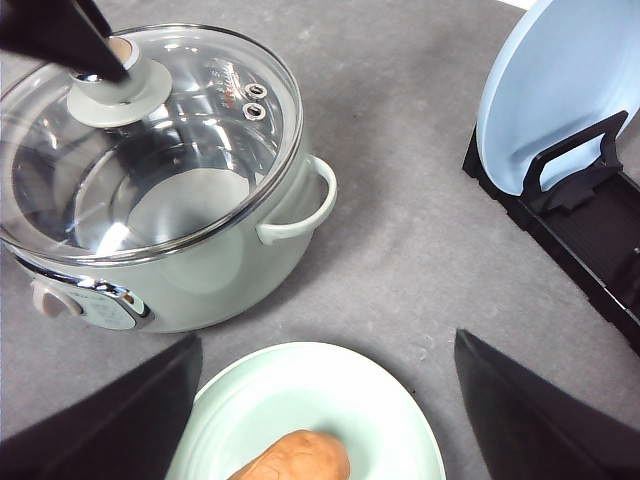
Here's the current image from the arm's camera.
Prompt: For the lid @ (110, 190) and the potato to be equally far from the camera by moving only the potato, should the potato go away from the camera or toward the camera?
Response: away from the camera

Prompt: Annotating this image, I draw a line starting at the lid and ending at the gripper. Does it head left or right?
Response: right

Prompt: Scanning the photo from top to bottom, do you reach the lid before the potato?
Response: yes

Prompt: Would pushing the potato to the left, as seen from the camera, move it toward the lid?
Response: yes

